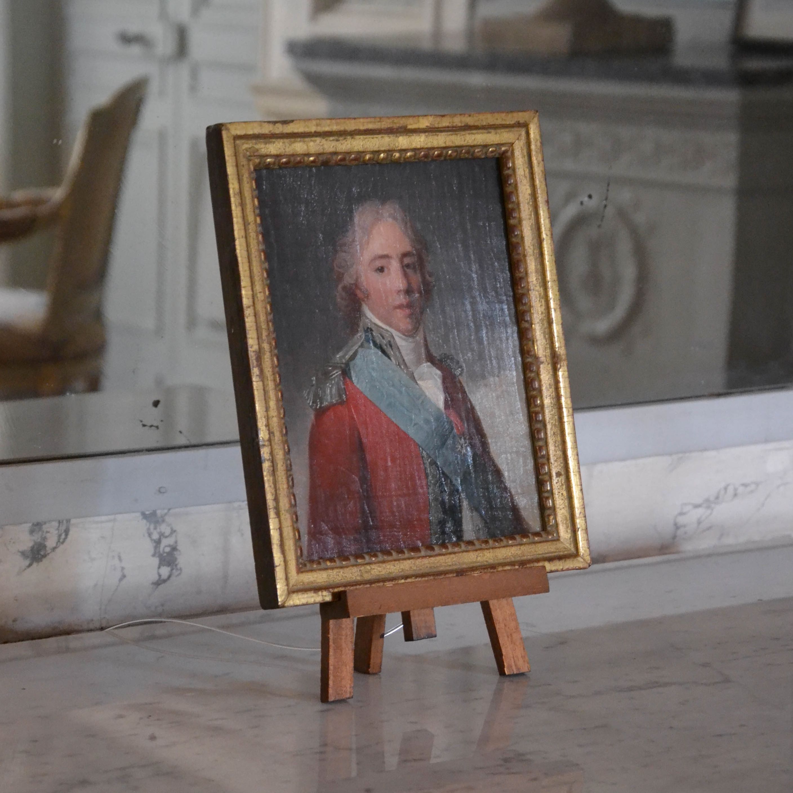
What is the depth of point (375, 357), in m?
1.823
